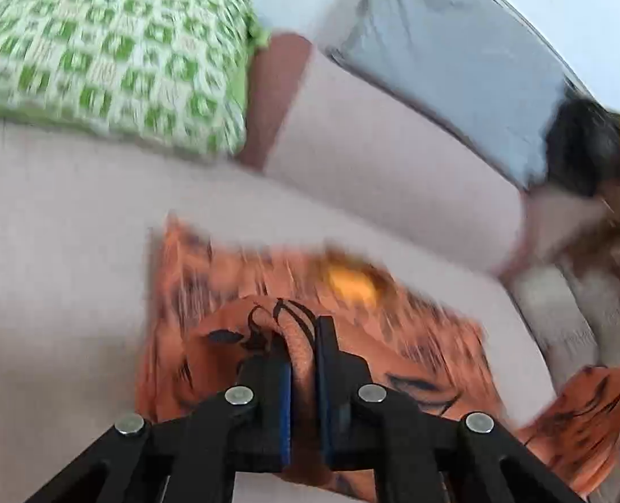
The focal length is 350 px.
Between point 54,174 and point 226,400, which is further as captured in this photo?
point 54,174

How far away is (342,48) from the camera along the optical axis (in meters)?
0.68

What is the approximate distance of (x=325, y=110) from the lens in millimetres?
612

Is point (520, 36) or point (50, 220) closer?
point (50, 220)

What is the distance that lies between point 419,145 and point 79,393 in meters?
0.70

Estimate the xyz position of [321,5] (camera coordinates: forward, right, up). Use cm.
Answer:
(69.9, 3.3, 59.1)

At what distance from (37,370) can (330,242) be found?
1.502ft

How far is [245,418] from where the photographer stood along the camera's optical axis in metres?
0.07

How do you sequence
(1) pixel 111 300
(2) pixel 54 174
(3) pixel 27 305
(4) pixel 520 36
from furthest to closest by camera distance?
(4) pixel 520 36 > (2) pixel 54 174 > (1) pixel 111 300 > (3) pixel 27 305

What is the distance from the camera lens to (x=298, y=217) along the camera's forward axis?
579mm

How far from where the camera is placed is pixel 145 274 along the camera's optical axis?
340 mm

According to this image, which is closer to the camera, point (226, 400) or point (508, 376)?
point (226, 400)

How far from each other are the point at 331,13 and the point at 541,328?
91.6 centimetres

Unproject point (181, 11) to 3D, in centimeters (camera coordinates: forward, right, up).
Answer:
(41.8, -19.4, 36.5)

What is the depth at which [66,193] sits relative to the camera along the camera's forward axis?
34.3 centimetres

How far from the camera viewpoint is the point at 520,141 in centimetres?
78.1

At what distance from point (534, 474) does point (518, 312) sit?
0.88 meters

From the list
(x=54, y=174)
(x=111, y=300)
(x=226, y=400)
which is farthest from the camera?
(x=54, y=174)

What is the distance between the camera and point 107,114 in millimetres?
394

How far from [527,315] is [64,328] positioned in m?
0.92

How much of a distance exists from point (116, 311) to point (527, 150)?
984mm

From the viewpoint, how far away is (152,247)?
0.37 m

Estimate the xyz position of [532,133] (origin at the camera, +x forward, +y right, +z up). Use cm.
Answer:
(77.7, 60.7, 31.1)
